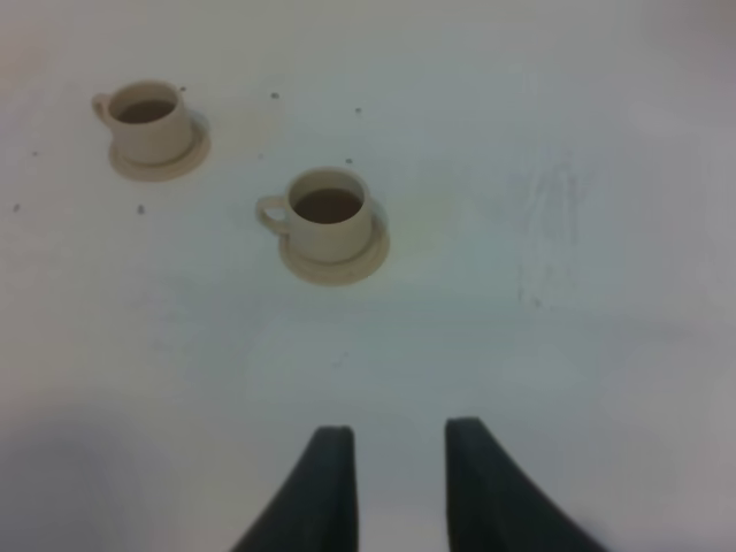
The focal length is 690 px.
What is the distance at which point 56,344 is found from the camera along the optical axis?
0.443 m

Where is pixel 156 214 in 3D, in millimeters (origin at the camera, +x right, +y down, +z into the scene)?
(-154, -49, 515)

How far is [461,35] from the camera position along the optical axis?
0.652m

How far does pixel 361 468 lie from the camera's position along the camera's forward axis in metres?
0.383

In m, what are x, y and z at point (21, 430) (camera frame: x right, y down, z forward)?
(-0.199, 0.087, 0.405)

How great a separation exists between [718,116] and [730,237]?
0.445ft

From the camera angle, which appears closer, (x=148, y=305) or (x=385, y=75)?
(x=148, y=305)

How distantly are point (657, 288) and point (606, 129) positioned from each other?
163 millimetres

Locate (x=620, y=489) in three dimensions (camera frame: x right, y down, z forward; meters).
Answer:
(0.135, 0.111, 0.371)

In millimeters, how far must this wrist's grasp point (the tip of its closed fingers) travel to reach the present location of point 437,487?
269

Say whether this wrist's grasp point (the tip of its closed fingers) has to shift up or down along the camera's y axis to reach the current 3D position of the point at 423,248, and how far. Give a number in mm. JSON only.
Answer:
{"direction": "up", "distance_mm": 53}

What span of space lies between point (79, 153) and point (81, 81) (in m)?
0.100

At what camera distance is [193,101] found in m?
0.599

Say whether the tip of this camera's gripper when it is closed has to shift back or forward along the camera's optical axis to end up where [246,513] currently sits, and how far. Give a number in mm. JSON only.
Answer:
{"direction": "forward", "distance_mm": 250}

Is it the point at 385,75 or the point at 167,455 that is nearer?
the point at 167,455

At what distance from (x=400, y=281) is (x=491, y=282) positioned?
6.1 cm

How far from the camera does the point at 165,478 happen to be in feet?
1.256

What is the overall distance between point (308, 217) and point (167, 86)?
16.3 cm

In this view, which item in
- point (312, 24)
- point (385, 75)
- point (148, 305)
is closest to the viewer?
point (148, 305)

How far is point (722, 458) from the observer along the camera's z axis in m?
0.097

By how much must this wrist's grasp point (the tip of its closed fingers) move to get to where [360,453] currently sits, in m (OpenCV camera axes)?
(-0.007, 0.066, 0.269)

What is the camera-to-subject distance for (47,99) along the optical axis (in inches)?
23.88

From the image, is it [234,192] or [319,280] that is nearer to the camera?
[319,280]

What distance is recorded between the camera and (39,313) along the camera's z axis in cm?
45.9

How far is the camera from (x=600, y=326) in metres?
0.439

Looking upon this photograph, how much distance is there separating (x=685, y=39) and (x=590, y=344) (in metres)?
0.363

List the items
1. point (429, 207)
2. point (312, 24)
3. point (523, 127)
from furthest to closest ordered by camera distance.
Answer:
point (312, 24), point (523, 127), point (429, 207)
